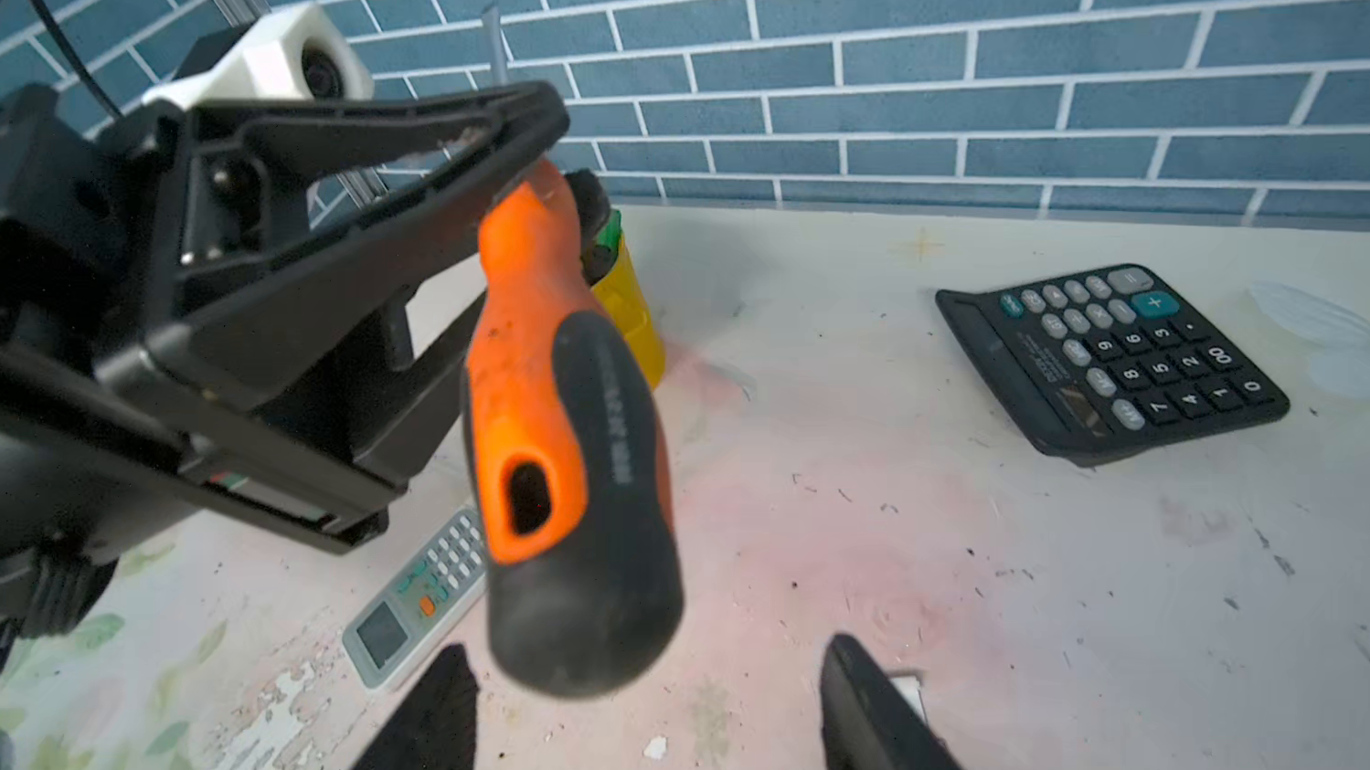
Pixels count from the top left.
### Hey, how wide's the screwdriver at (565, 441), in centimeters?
2.8 cm

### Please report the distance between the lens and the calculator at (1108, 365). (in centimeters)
35.7 cm

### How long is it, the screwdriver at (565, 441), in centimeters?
9.0 cm

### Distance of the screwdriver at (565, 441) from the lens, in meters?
0.083 m

